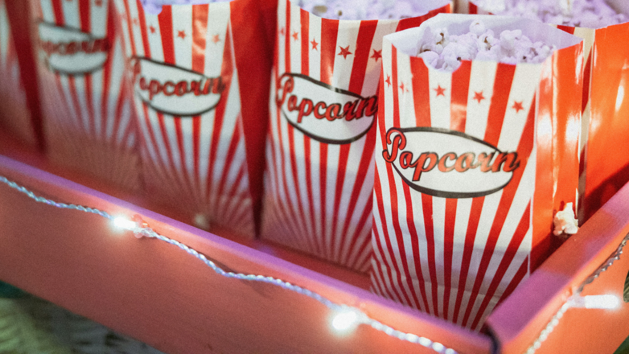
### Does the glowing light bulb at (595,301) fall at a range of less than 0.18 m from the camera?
No.

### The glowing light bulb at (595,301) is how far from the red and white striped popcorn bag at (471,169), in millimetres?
approx 105 mm

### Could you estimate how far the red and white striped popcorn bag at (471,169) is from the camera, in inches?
Close to 17.8 in.

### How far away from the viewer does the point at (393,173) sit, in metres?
Its depth is about 0.477 m.

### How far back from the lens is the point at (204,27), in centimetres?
Looks like 55.8 cm.

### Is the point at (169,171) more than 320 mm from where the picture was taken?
Yes.

